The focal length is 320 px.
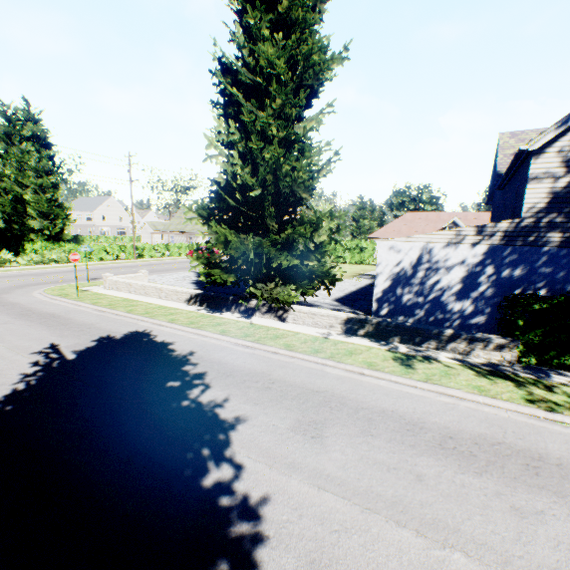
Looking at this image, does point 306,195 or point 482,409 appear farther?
point 306,195

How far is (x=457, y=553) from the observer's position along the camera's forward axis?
377 centimetres

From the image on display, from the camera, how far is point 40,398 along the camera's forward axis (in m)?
6.78

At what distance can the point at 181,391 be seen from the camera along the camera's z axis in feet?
24.1

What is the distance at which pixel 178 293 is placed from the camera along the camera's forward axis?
1599 centimetres

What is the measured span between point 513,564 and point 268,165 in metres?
11.9

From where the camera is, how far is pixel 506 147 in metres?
22.7

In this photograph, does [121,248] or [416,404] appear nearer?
[416,404]

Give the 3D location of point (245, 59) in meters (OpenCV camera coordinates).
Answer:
(-1.48, -8.42, 12.24)

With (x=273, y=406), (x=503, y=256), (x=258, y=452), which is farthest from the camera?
(x=503, y=256)

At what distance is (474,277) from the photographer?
12.9 m

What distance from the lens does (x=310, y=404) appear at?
7040 mm

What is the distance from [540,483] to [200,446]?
549 centimetres

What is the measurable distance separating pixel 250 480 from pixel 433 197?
6715 cm

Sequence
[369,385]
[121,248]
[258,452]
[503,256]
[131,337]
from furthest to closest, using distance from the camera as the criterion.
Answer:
[121,248] > [503,256] > [131,337] > [369,385] > [258,452]

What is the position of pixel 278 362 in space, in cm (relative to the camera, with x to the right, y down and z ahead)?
(-19, 229, 931)

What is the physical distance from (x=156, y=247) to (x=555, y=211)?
39.1 meters

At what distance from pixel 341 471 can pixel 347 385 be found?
3131 millimetres

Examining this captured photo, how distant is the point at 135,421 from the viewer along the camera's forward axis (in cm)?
610

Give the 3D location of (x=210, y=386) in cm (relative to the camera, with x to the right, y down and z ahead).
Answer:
(-182, 249, 766)

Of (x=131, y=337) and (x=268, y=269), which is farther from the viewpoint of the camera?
(x=268, y=269)

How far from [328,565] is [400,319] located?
39.2ft

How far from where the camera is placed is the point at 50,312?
1374cm
